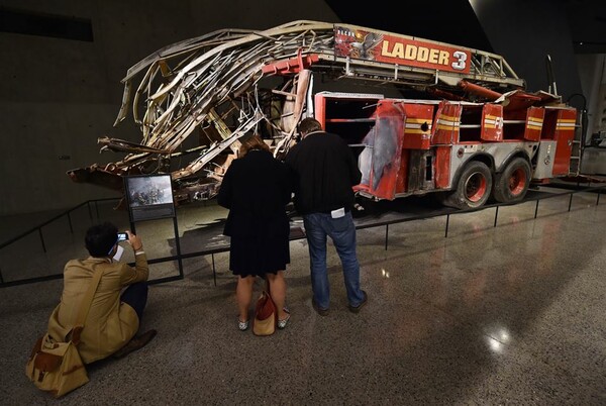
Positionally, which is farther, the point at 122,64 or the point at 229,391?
the point at 122,64

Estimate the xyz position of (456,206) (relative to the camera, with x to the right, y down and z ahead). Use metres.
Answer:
(3.03, 0.07, 6.24)

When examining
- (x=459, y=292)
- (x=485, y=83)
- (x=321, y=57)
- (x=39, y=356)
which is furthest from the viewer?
(x=485, y=83)

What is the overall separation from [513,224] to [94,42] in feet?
33.1

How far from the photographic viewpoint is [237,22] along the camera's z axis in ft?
29.8

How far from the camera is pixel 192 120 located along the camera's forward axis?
5.19m

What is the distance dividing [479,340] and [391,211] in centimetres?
431

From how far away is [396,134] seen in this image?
4.87 m

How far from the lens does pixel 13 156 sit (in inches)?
290

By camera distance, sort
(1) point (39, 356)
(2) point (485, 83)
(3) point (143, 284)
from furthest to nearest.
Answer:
(2) point (485, 83), (3) point (143, 284), (1) point (39, 356)

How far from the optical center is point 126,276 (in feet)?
7.37

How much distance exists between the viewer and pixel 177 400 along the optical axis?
6.53ft

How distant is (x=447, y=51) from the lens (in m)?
6.82

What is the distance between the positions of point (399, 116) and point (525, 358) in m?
3.49

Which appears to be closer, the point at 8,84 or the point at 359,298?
the point at 359,298

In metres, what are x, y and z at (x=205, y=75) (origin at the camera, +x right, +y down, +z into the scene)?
(-1.68, -2.20, 5.43)

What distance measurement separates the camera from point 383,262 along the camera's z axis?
13.3 feet

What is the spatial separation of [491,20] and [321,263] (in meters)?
8.85

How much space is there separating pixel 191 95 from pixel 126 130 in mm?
4174

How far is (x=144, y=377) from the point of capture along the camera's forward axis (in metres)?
2.19

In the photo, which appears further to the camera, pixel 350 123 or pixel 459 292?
pixel 350 123

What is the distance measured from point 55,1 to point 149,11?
6.54 ft

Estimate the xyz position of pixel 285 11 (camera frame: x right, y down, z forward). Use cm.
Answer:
(-54, -589, 970)
